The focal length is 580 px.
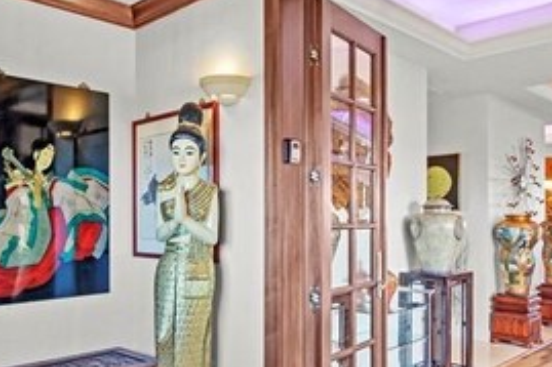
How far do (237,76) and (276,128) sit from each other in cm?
31

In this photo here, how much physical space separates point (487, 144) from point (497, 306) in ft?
5.10

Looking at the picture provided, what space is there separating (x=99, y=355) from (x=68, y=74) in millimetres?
1547

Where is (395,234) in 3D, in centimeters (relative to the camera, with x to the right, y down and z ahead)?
(86, 39, 434)

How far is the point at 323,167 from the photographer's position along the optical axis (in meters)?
2.82

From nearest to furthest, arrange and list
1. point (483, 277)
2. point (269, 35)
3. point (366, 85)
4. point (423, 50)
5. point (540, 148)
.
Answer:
point (269, 35) < point (366, 85) < point (423, 50) < point (483, 277) < point (540, 148)

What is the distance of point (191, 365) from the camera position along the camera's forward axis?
2.53m

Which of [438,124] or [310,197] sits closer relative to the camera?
[310,197]

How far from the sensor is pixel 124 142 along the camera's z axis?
3357 mm

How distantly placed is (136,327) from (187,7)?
1810mm

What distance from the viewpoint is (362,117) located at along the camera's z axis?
3260 millimetres

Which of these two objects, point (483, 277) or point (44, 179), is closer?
point (44, 179)

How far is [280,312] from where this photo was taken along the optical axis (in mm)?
2557

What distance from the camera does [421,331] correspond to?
4.09 m

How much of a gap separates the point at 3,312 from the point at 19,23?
1.48 m

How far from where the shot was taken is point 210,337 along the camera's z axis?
2726 mm

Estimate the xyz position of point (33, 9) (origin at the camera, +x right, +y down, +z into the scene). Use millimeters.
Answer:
(-1275, -903, 3010)

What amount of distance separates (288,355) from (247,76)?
1.30 m

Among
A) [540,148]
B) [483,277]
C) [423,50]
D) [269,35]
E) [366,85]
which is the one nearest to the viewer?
[269,35]

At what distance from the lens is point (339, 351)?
2.93 meters

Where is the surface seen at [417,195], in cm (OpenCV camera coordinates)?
(109, 11, 462)

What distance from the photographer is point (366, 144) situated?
329 cm
